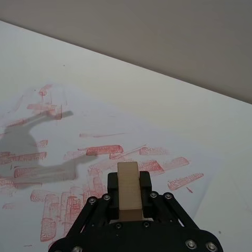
deeper of point (x=119, y=186) and point (x=124, y=244) = Point (x=119, y=186).
estimated depth of the stamp at (x=129, y=195) = 5.9 in.
point (x=244, y=80) distance from viewpoint = 12.9 in.
closest between point (x=91, y=198) and point (x=231, y=69) = Point (x=91, y=198).
point (x=113, y=83) distance from viewpoint = 13.8 in.
Distance (the stamp at (x=129, y=195), point (x=91, y=198)) = 1.1 in.
depth of point (x=82, y=83) = 13.6 in.
